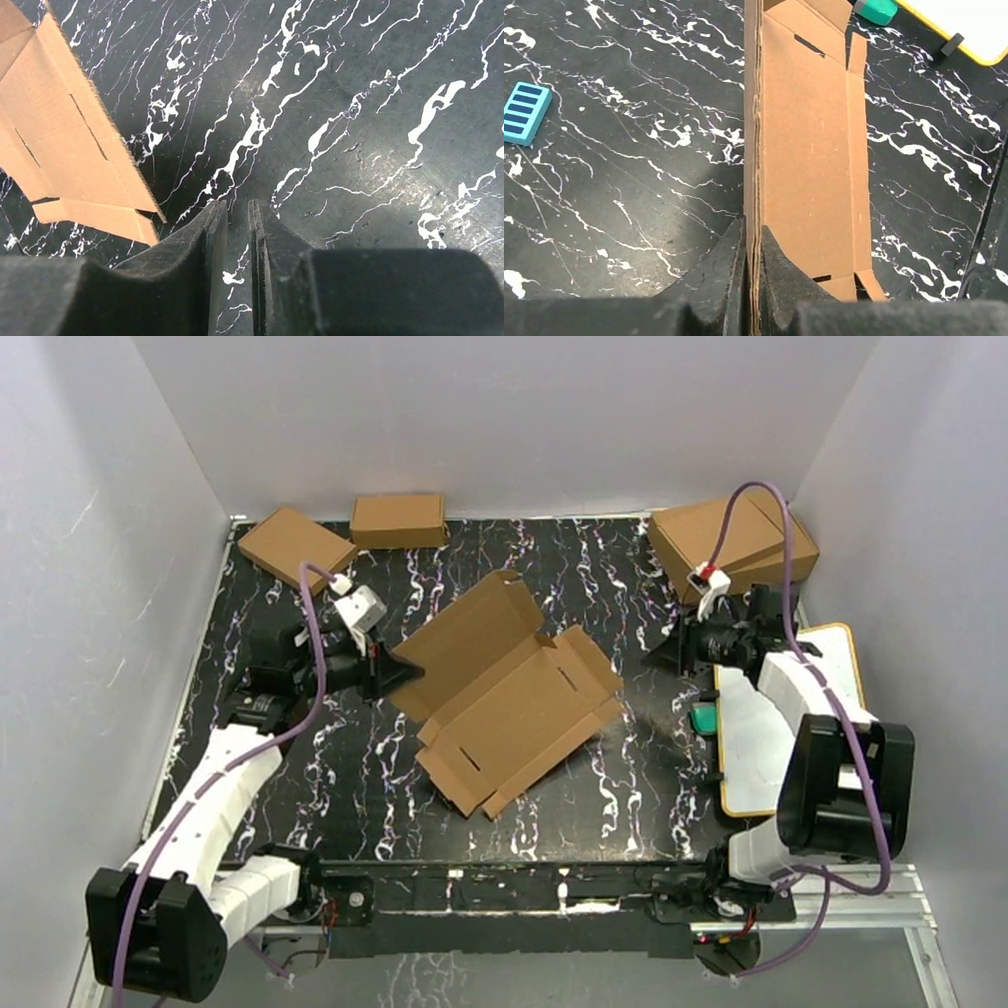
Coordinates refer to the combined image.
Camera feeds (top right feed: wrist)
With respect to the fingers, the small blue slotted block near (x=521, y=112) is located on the left.
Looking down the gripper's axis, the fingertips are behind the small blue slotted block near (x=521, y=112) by 19 cm.
